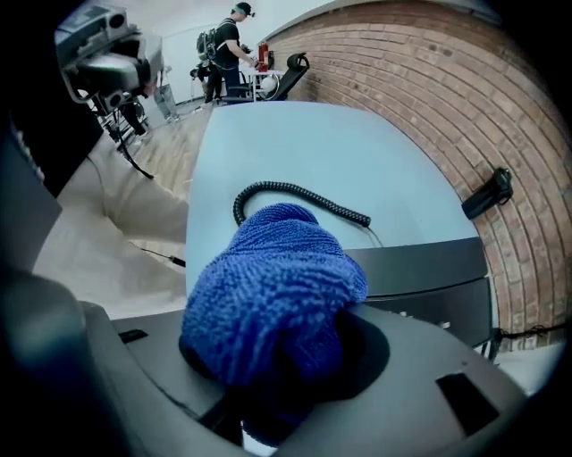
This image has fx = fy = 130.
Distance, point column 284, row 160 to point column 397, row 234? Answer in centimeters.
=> 22.5 centimeters
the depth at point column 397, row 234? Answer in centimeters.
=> 17.5 centimeters
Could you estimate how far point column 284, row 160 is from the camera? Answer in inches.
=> 9.0 inches
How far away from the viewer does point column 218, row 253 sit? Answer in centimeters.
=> 14.6 centimeters
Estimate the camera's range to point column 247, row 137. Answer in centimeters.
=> 26.4 centimeters
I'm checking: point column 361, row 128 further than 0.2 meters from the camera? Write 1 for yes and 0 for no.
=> 1
